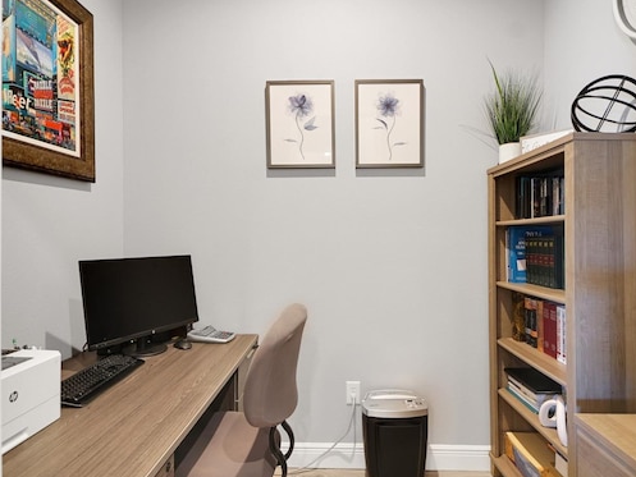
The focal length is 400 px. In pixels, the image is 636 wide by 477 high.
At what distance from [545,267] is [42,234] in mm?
2130

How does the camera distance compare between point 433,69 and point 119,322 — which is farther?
point 433,69

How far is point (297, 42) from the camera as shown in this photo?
2196mm

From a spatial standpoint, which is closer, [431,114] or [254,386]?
[254,386]

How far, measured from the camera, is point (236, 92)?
223 centimetres

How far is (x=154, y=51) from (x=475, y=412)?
2632 millimetres

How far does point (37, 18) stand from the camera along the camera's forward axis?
1.65 metres

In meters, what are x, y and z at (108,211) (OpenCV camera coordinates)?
(-1.08, -0.14, 2.14)

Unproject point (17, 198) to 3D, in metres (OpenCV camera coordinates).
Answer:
(-1.11, -0.15, 1.56)

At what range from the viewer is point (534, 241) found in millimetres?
1820

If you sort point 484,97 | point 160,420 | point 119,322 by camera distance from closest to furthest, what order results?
point 160,420 < point 119,322 < point 484,97

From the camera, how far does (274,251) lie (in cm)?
220

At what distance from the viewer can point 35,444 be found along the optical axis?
3.42 ft

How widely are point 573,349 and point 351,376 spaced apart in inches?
46.4

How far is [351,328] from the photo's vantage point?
7.09 feet

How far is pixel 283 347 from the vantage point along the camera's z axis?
1179mm

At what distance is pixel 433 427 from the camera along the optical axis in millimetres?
2096

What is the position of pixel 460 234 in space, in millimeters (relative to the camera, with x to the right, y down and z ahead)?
(774, -20, 2110)

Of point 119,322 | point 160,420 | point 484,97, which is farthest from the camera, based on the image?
point 484,97

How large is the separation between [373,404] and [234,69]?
1.90m

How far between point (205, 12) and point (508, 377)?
2.51m

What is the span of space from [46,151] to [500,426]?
244 centimetres

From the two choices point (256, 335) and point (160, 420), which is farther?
point (256, 335)
